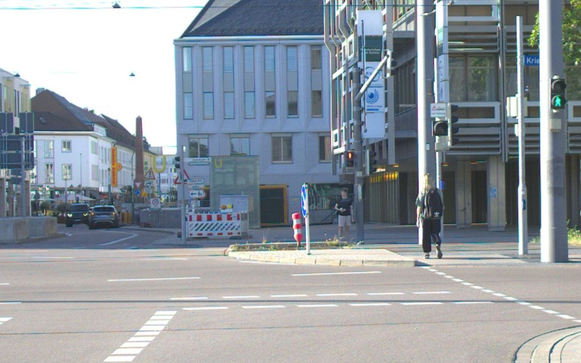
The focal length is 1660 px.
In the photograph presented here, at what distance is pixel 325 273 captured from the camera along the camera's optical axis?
27.1 meters

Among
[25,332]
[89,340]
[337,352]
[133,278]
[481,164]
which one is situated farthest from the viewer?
[481,164]

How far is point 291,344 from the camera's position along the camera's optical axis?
52.2 ft

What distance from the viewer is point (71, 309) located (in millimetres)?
20577

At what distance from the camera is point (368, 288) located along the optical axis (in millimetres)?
23999

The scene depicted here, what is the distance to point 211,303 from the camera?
21382 mm

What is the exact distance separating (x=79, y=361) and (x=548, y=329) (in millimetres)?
5472

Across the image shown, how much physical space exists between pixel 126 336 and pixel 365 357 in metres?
3.45

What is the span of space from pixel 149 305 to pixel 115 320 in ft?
7.39

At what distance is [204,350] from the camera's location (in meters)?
15.4

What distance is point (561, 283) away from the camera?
80.2ft

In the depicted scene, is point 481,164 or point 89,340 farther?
point 481,164

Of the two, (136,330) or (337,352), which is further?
(136,330)

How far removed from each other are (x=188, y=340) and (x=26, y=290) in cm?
847

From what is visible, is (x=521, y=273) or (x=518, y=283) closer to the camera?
(x=518, y=283)

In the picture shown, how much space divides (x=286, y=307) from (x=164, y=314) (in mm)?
1642

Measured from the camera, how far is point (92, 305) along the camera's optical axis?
70.0 feet

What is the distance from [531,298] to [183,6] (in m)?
17.3

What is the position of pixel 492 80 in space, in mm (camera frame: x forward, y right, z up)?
(72196, 8814, 4364)

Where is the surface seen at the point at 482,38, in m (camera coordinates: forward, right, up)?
(66.47, 7.72, 5.69)

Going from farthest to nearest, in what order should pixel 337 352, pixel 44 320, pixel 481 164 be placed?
pixel 481 164
pixel 44 320
pixel 337 352

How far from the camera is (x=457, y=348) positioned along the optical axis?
15346 mm

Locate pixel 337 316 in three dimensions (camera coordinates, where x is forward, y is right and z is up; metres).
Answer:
(19.55, 0.55, -1.58)
